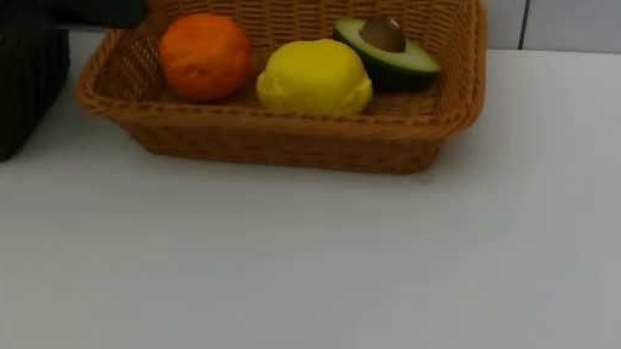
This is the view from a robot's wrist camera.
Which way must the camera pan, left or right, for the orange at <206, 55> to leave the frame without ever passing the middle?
right
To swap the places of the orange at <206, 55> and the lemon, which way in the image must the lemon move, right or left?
left
